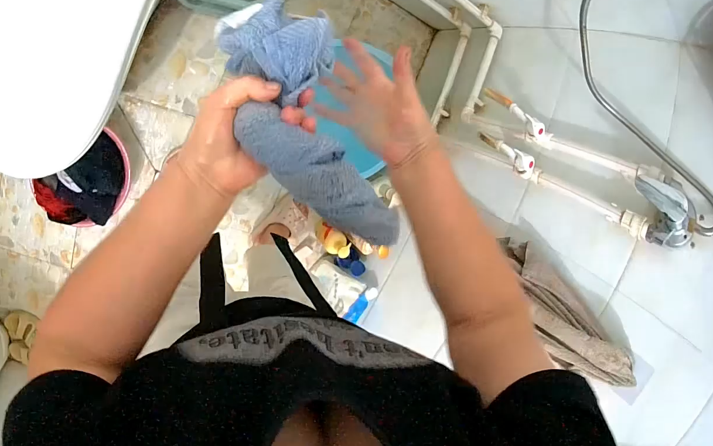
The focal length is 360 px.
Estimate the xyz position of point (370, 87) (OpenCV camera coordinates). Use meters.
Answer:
(0.019, -0.141, 0.360)

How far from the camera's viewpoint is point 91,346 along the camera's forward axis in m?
0.175

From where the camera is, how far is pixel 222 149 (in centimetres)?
24.9

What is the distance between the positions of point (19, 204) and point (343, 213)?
106.4cm

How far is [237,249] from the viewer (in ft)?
3.615

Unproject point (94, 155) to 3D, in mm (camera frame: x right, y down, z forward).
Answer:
(-641, -170, 709)

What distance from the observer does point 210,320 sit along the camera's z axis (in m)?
0.352

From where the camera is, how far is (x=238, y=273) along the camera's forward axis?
1.121 m

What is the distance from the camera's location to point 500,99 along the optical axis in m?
0.648

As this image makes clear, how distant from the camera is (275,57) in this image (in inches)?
9.18

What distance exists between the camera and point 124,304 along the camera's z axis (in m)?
0.195

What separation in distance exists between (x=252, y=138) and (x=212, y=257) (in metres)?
0.268

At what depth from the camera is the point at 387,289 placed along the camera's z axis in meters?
1.011

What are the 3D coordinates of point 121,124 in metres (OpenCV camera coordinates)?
(-0.637, -0.277, 0.812)
